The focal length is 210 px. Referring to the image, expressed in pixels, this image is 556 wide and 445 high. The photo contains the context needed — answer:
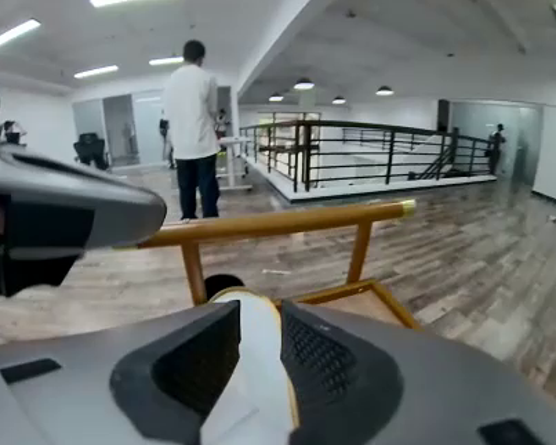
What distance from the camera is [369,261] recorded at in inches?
58.57

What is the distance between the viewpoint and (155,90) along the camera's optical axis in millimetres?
4363

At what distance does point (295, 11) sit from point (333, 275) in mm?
2512

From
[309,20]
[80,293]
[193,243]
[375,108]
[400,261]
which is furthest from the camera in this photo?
[375,108]

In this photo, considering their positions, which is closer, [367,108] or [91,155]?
[91,155]

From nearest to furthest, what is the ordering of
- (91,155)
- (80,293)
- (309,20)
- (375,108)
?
1. (80,293)
2. (309,20)
3. (91,155)
4. (375,108)

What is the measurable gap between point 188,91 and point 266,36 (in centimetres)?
239.4

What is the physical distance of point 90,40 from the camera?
96.66 inches

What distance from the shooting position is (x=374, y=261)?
148.2 centimetres

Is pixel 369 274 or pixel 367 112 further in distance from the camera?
pixel 367 112

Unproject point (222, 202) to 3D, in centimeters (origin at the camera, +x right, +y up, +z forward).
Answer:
(-69.2, 24.6, 254.8)

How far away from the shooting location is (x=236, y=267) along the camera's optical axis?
1419 millimetres

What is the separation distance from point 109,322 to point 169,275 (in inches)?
19.19

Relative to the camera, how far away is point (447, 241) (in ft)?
5.597

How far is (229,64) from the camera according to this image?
180.96 inches

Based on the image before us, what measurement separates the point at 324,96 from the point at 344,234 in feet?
20.563

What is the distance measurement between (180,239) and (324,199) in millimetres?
2572

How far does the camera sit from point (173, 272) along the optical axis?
1331 millimetres

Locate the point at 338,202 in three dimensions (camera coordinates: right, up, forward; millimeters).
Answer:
(771, 245, 2606)

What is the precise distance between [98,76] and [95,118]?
119.8cm

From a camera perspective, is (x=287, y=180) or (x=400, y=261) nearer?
(x=400, y=261)

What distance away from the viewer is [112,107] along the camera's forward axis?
4.047 m

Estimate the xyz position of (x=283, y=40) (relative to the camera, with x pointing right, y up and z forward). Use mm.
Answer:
(126, 2399, 2200)
